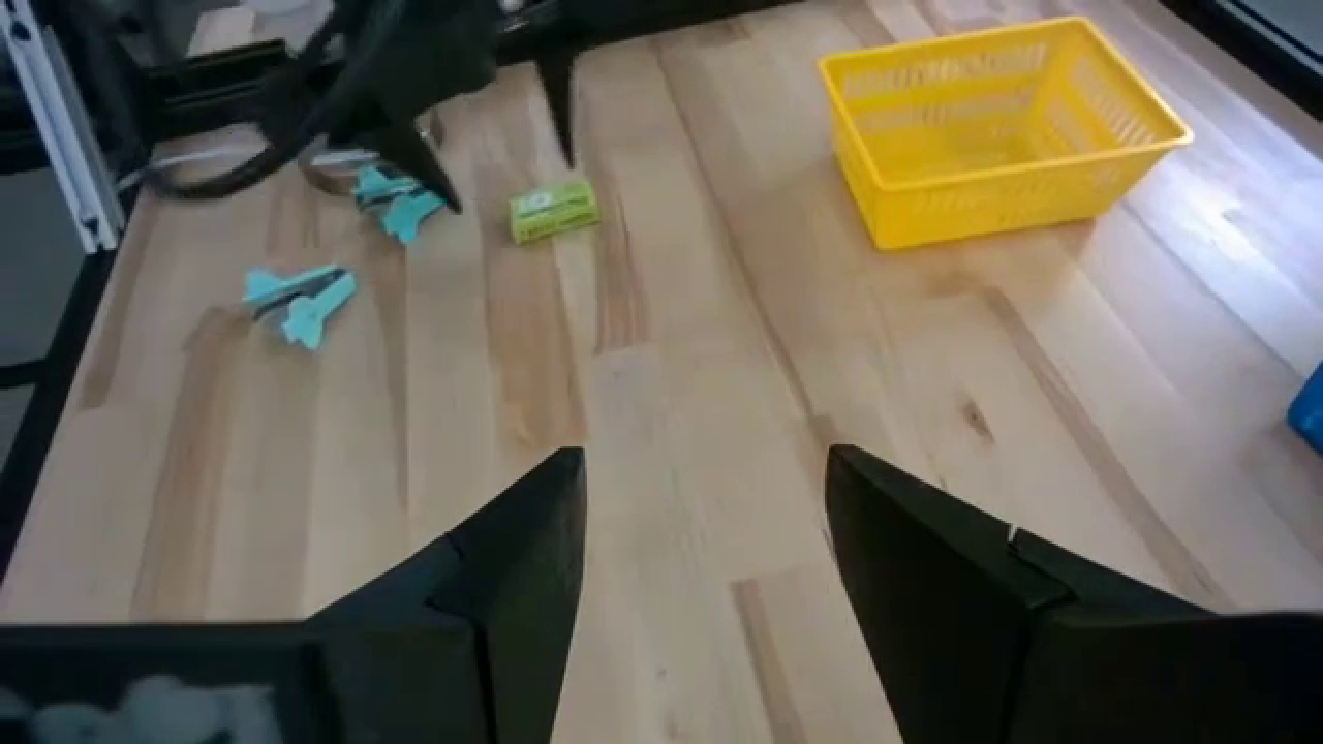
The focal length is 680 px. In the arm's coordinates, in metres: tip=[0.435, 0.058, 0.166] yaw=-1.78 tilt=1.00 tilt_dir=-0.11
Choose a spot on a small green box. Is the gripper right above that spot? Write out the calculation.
Small green box: at (552, 209)
Spot straight below the gripper: (757, 691)
Error right in the picture ≈ -0.096 m
Error up in the picture ≈ 0.256 m
Picture right, in the arm's axes = (cos(yaw), sin(yaw)) = (cos(-1.78), sin(-1.78)) = (-0.208, -0.978)
Picture up, in the arm's axes = (-sin(yaw), cos(yaw)) = (0.978, -0.208)
Move = error right × picture right + error up × picture up = -0.096 × (-0.208, -0.978) + 0.256 × (0.978, -0.208) = (0.270, 0.041) m
Goal = tip + move = (0.435, 0.058) + (0.270, 0.041) = (0.705, 0.099) m
Distance to move = √(0.270² + 0.041²) = 0.273 m
Lined up (within 0.02 m)? 0.273 ≥ 0.02, so no
